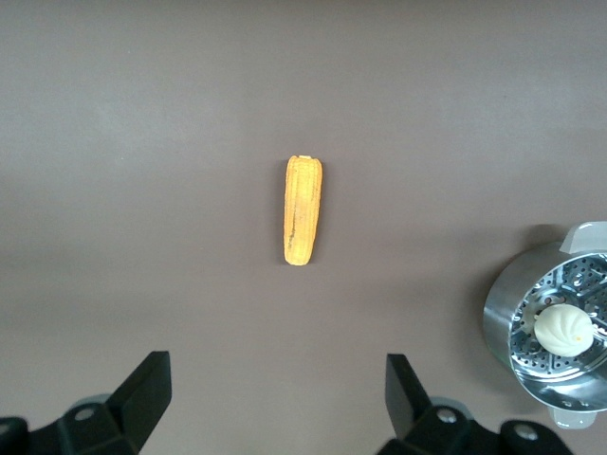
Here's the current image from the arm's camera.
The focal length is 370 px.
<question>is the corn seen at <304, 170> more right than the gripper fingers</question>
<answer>Yes.</answer>
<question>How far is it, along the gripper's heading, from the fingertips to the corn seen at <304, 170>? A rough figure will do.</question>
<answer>~14 in.</answer>
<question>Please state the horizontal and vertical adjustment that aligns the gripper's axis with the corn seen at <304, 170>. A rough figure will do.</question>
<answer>1 in to the right, 4 in up.</answer>
